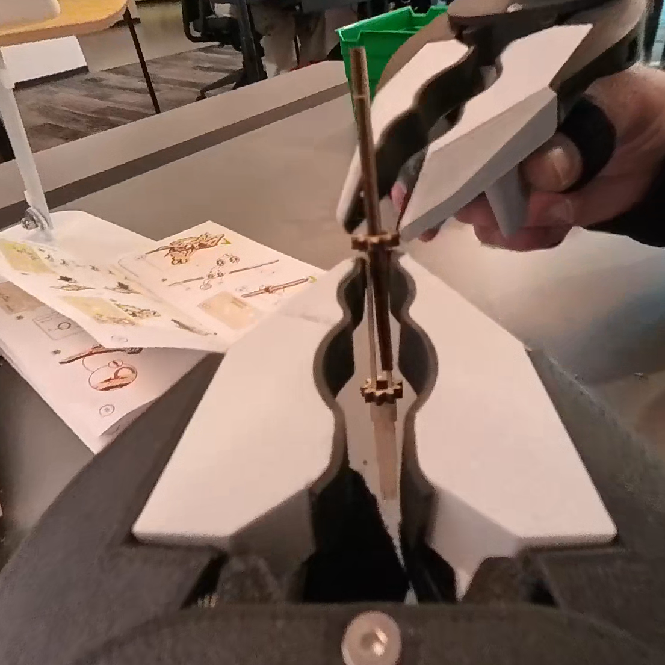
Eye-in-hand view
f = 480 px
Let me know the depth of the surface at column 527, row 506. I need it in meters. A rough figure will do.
Looks like 0.07 meters.
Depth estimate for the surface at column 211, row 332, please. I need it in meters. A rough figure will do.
Around 0.29 meters.
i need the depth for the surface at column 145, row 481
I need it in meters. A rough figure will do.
I'd say 0.07 meters.
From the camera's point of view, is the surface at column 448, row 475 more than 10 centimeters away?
no
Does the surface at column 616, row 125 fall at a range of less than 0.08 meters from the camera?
no
